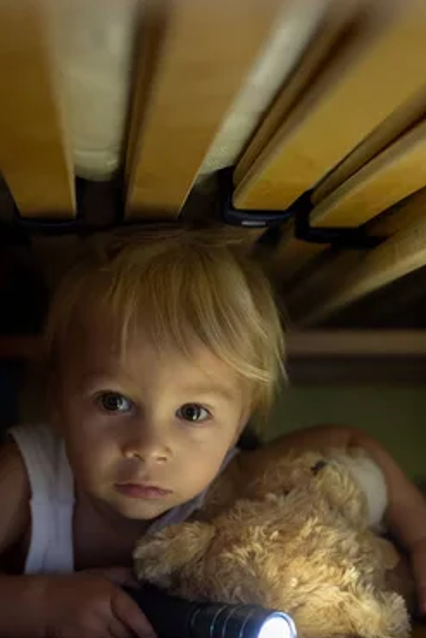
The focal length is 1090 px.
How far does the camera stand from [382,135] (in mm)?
737

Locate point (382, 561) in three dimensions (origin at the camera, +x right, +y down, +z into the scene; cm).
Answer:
(15, 22, 98)

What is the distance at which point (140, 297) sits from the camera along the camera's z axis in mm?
971

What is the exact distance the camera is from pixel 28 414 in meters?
1.62

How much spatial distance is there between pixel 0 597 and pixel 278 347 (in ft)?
1.14

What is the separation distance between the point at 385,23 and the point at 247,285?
0.54m

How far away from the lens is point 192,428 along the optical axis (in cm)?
96

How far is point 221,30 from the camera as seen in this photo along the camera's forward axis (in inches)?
20.5

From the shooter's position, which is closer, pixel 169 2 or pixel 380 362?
pixel 169 2

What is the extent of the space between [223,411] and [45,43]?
49 centimetres

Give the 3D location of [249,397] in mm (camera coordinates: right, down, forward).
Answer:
(34, 74, 1033)

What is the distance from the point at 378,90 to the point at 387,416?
124cm

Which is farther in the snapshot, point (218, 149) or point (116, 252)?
point (116, 252)

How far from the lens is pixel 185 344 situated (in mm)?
956

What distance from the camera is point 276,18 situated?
50 cm

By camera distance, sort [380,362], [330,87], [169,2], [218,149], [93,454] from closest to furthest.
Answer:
1. [169,2]
2. [330,87]
3. [218,149]
4. [93,454]
5. [380,362]

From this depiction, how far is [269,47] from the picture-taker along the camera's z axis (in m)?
0.58

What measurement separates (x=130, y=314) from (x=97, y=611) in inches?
10.0

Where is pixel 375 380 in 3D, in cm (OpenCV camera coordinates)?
(26, 10, 176)

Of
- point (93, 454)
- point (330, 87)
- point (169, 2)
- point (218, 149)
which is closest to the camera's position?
point (169, 2)

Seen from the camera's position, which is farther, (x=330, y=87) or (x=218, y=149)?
(x=218, y=149)

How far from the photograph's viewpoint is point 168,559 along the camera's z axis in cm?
92

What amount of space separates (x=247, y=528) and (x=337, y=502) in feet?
0.38
